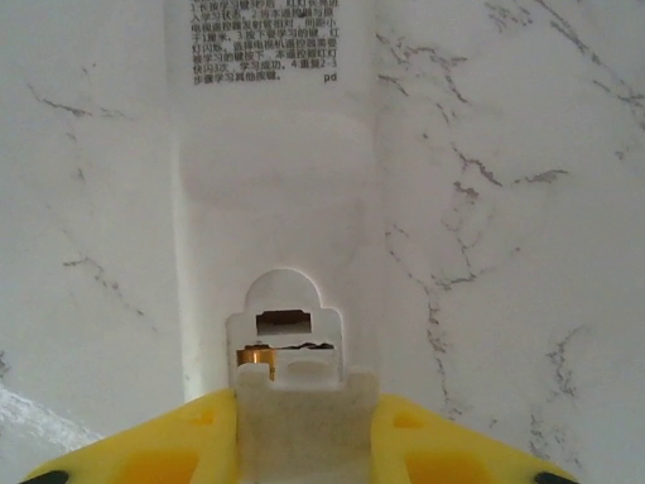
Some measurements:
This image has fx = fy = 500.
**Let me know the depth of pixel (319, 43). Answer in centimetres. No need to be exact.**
11

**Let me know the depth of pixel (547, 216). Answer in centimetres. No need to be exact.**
13

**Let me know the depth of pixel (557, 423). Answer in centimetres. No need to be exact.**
13

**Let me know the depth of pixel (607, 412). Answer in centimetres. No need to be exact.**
14

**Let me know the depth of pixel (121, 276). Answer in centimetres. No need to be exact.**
13

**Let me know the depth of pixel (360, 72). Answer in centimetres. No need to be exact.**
11

